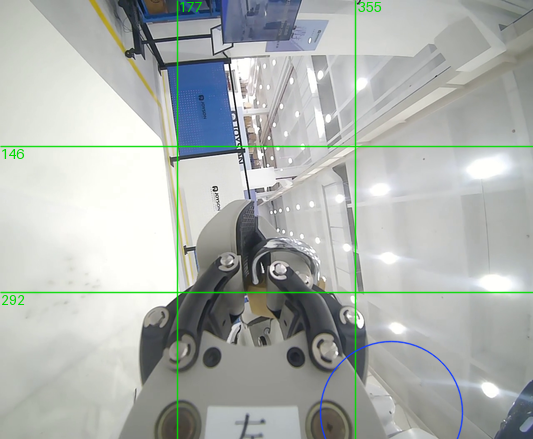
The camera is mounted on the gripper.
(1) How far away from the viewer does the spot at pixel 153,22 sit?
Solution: around 7.4 ft
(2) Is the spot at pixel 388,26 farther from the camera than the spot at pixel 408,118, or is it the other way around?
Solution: the spot at pixel 408,118
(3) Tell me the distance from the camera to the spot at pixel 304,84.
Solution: around 19.9 ft
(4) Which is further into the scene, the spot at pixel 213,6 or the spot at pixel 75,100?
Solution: the spot at pixel 213,6
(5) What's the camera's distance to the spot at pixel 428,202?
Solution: around 11.9 ft
